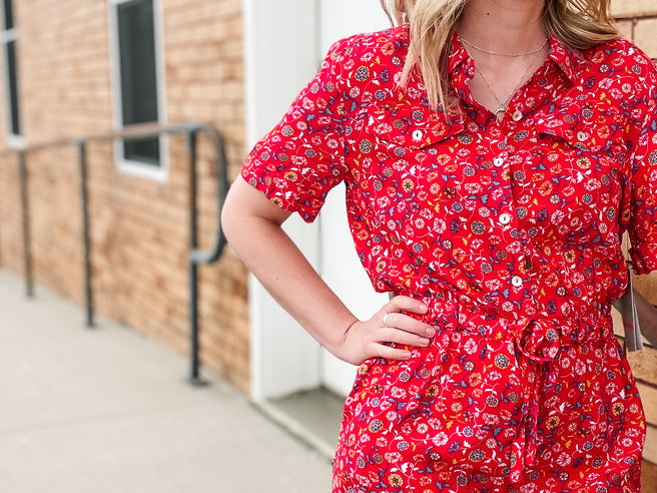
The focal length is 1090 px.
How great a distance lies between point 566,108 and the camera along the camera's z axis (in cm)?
144

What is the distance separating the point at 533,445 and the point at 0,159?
8.36 metres

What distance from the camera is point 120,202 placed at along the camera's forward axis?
5815 mm

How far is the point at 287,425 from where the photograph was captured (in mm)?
3921

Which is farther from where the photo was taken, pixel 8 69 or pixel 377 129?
pixel 8 69

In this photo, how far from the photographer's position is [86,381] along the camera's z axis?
4710 mm

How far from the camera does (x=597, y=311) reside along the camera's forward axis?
148cm

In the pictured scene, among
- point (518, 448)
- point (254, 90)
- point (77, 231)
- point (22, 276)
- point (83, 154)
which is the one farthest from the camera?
point (22, 276)

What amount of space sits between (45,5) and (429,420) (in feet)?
20.9

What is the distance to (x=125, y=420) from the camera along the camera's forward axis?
4.10 metres

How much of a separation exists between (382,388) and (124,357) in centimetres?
381

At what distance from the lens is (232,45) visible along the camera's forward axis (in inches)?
165

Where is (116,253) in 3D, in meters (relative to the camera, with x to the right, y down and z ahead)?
(-1.15, 0.04, 5.92)

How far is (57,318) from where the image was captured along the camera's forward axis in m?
6.28

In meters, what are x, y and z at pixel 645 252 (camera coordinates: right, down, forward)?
(0.44, 0.01, 1.50)

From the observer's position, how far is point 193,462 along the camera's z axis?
11.9 feet

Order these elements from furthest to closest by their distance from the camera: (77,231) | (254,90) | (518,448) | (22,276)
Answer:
(22,276), (77,231), (254,90), (518,448)

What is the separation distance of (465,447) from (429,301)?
20 centimetres

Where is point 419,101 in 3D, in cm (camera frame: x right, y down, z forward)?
(12, -19, 147)

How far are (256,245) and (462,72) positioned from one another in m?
0.40

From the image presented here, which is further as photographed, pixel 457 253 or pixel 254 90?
pixel 254 90

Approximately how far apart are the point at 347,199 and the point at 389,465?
388 mm

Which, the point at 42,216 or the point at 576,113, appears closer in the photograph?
the point at 576,113
